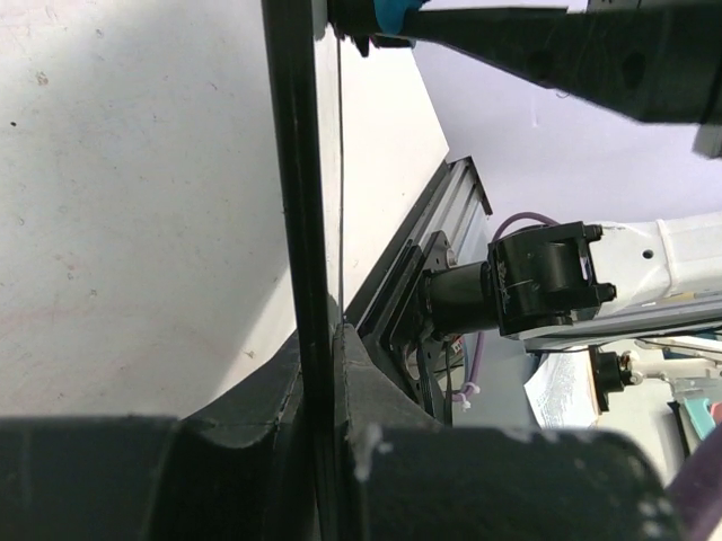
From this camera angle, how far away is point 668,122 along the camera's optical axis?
103 millimetres

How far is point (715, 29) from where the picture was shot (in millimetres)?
96

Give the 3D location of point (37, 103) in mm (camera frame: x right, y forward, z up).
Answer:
(-129, 189, 67)

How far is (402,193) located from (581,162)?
0.990ft

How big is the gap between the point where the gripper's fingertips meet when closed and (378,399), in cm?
6.3

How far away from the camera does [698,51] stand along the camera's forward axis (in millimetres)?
97

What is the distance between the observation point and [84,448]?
0.03 metres

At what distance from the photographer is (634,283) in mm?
360

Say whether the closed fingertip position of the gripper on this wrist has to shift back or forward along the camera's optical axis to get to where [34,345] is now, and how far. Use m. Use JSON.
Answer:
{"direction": "forward", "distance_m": 0.021}

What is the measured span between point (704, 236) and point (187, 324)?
355 millimetres

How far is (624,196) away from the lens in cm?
64.5

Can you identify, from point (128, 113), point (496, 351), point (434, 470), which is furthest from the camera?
point (496, 351)

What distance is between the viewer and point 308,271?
0.08 metres

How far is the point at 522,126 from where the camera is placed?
0.64 m

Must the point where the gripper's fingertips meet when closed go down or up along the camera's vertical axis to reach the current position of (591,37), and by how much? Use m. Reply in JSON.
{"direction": "up", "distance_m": 0.074}

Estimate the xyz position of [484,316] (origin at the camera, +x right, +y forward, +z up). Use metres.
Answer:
(0.105, 0.421, -0.039)

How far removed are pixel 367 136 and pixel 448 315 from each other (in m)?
0.17

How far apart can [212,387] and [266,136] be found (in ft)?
0.54

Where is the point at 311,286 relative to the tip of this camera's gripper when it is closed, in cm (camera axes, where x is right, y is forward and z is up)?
(0.2, -7.1, 1.6)

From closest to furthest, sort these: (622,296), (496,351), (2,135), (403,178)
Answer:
(2,135) → (622,296) → (403,178) → (496,351)

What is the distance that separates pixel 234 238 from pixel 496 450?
9.89 inches

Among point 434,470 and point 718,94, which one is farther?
point 718,94

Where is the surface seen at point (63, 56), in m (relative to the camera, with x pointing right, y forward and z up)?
(-0.127, 0.203, 0.091)

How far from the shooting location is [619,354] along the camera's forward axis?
1.33m

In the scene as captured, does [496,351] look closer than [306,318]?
No

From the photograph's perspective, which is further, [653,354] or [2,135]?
[653,354]

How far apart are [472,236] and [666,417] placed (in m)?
1.99
